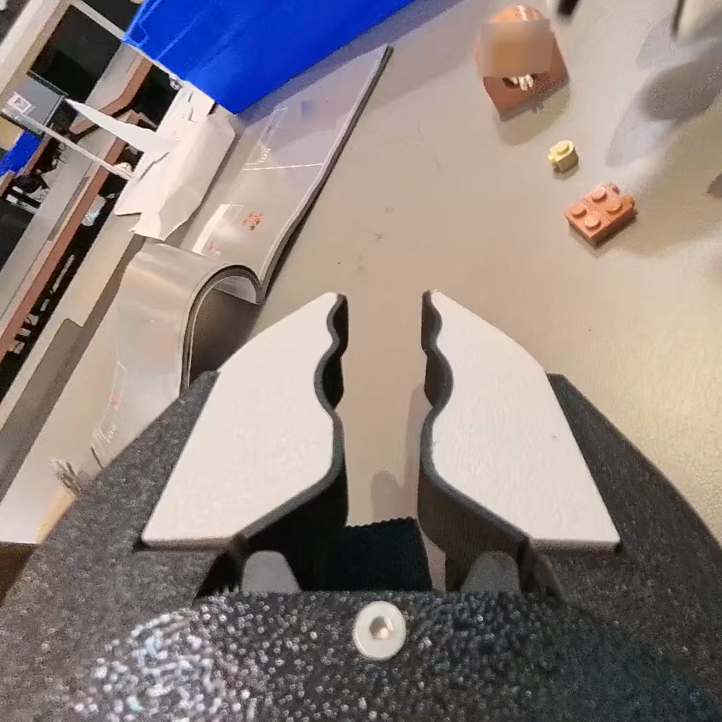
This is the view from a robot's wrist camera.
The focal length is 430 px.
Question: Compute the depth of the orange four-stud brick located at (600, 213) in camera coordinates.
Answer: It's 142 mm away.

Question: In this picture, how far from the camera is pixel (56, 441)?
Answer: Maybe 405 mm.

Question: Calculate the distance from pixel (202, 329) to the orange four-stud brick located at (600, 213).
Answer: Around 255 mm.

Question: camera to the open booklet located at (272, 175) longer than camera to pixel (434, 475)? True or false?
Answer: true

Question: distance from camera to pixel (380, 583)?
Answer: I'd say 155 mm.

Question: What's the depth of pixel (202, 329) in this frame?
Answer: About 308 mm.

